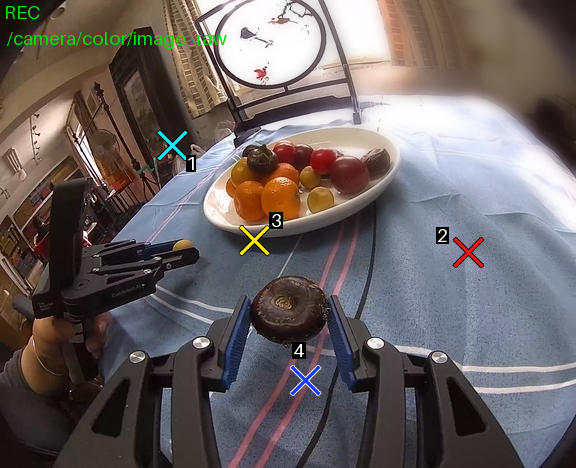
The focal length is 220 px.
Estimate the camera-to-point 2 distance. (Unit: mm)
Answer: 132 millimeters.
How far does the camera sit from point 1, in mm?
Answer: 1406 millimeters.
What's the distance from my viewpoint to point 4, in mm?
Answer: 115 millimeters.
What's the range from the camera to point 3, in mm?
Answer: 230 millimeters.
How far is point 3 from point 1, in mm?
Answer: 1646 millimeters.
